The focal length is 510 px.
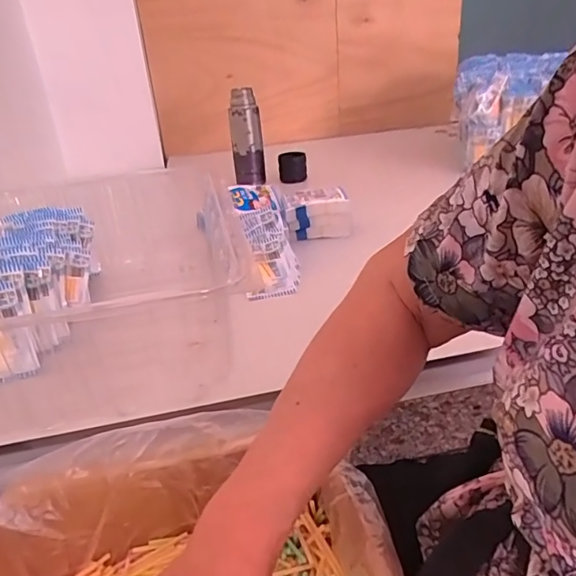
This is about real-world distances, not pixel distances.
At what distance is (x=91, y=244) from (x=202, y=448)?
1.490 feet

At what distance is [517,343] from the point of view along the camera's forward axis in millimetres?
281

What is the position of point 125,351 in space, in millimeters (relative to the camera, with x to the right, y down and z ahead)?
(-178, 70, 560)

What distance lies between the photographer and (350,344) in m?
0.345

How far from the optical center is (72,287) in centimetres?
66.2

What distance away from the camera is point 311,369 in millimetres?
353

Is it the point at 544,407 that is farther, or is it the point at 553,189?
the point at 553,189

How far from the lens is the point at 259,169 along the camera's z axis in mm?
1144

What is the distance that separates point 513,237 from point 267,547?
0.231m

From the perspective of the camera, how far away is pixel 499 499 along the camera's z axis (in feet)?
1.136

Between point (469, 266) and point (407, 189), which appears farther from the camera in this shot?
point (407, 189)

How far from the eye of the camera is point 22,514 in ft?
1.241

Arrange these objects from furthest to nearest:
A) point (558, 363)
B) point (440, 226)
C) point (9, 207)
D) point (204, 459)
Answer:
point (9, 207) > point (204, 459) > point (440, 226) > point (558, 363)

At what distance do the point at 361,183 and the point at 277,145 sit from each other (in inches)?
11.84

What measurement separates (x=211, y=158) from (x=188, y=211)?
0.177 metres

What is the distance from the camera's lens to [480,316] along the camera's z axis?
30.9 centimetres

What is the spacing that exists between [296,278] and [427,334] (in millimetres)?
355

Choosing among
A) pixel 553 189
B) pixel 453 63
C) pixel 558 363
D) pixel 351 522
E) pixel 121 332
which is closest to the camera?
pixel 558 363

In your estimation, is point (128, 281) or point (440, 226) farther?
point (128, 281)

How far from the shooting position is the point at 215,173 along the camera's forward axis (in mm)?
1428

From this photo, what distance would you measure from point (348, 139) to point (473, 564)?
4.567ft

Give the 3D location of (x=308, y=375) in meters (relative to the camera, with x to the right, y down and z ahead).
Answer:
(0.014, 0.060, 0.350)

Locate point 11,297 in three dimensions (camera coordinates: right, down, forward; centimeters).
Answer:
(-29.8, 1.0, 54.9)
